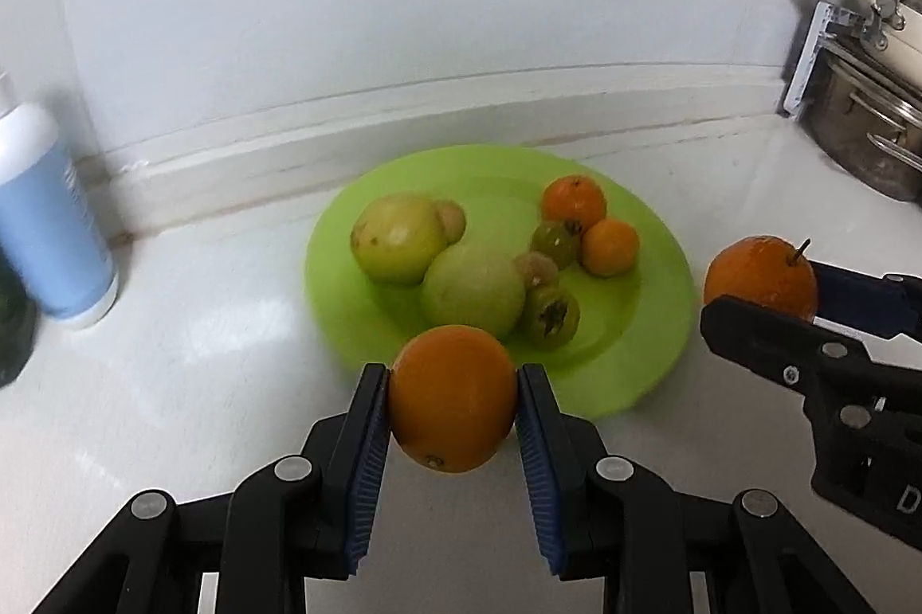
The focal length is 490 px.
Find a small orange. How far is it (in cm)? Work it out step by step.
Location: (451, 386)
Endpoints: (445, 471), (458, 326)
Apparent span = sqrt((458 - 445)^2 + (471 - 326)^2) = 146 px
True span ≈ 3.4 cm
Distance from the camera = focal length * true span / apparent span = 490 * 3.4 / 146 = 11.4 cm
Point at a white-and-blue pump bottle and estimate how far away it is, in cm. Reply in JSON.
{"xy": [52, 228], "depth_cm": 19.0}
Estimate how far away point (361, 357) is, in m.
0.218
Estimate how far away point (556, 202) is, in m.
0.289
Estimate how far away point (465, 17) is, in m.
0.315
